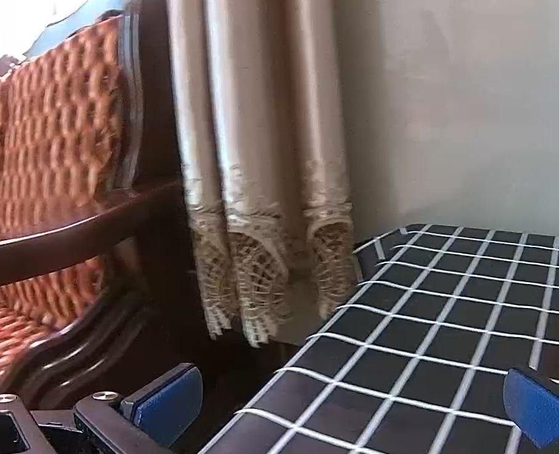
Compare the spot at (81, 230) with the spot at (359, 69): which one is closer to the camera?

spot at (81, 230)

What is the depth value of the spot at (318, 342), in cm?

32.0

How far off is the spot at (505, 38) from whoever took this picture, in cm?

45.9

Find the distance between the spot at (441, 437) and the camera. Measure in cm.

21.3

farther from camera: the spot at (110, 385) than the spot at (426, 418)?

yes

